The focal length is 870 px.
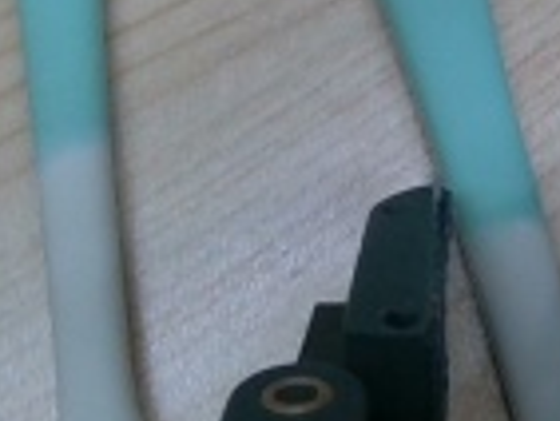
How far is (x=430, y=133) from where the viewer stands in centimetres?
11.3

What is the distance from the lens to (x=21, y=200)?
121 millimetres

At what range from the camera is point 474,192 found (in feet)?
0.319

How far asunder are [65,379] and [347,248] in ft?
0.124

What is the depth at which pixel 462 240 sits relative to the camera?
0.322 ft

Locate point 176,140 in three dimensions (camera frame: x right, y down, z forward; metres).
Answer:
(-0.013, -0.009, 0.120)

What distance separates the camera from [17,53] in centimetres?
12.6

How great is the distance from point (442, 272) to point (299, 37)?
0.048m

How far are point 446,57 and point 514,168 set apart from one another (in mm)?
20

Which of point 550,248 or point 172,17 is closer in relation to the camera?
point 550,248

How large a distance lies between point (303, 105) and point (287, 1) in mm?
16

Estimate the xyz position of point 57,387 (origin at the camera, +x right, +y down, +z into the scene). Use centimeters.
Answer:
(-2.6, 2.2, 11.2)

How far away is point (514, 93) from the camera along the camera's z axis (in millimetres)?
116

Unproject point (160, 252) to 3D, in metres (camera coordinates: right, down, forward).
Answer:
(-0.015, 0.005, 0.117)

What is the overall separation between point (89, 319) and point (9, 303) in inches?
0.54

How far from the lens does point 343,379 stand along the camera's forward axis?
0.232ft

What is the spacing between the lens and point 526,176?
10.3cm

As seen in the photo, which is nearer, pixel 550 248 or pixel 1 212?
pixel 550 248

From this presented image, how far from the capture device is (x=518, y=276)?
0.091m
